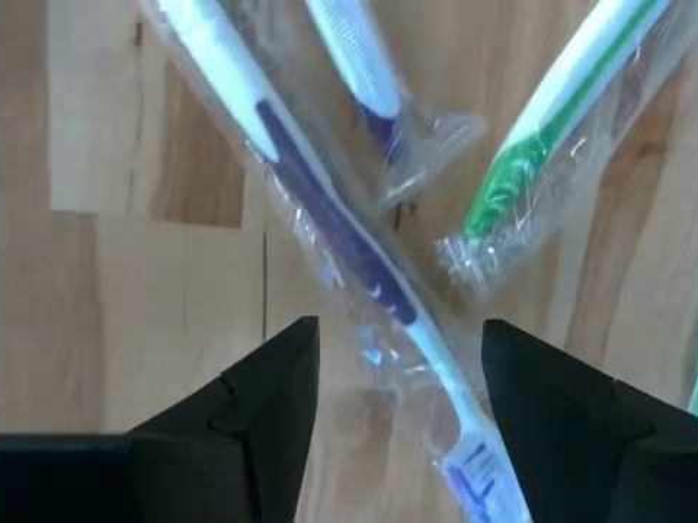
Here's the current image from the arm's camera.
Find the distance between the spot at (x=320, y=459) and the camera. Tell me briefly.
Its depth is about 4.9 inches.
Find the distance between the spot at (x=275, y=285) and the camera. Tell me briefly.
Its depth is about 4.5 inches.
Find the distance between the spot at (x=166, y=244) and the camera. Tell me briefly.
Its depth is about 4.3 inches.
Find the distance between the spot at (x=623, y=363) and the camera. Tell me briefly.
Its depth is about 4.9 inches.
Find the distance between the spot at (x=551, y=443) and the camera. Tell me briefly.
Its depth is about 2.9 inches.
